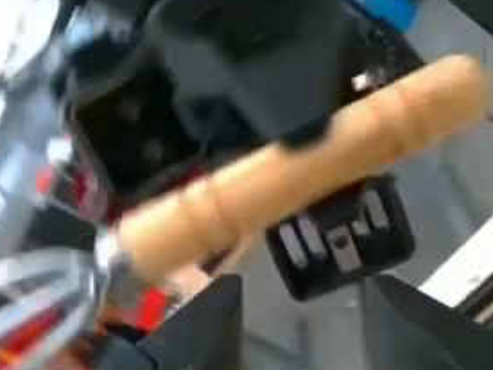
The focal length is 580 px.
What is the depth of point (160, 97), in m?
0.224
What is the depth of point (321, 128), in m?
0.131
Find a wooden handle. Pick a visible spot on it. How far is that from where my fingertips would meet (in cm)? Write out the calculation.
Where the fingertips would meet: pixel (309, 306), depth ≈ 11.0 cm
Wooden handle: pixel (192, 223), depth ≈ 13.1 cm
Ahead = object depth - fingertip depth = 13.1 - 11.0 = 2.1 cm
Right of the fingertips ≈ -2.4 cm
Down from the fingertips ≈ -1.5 cm
Straight-line distance = sqrt(ahead^2 + right^2 + down^2) = sqrt(2.1^2 + (-2.4)^2 + (-1.5)^2) = 3.5 cm
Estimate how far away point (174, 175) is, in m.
0.232
